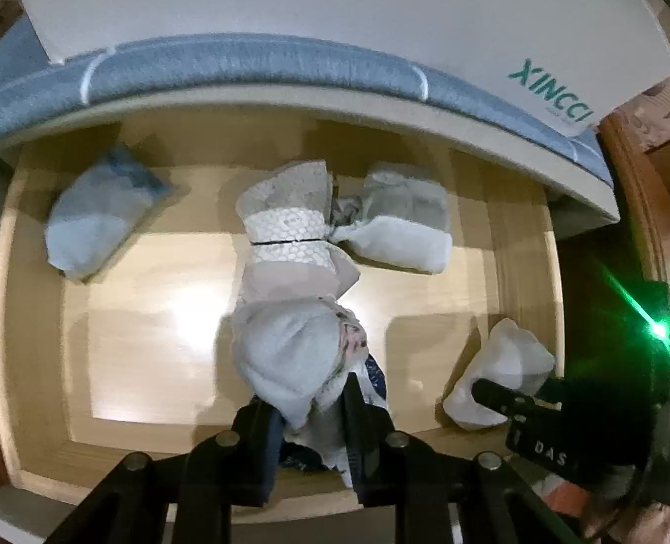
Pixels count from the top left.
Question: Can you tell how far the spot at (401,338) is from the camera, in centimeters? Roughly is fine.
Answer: 23

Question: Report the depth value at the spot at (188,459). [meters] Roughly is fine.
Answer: 0.06

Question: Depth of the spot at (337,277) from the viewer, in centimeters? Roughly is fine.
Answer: 20

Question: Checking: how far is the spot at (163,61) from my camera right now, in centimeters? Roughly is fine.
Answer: 7

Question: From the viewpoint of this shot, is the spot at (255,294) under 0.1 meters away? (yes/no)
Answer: No.

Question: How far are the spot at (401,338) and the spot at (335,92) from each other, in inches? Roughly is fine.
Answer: 7

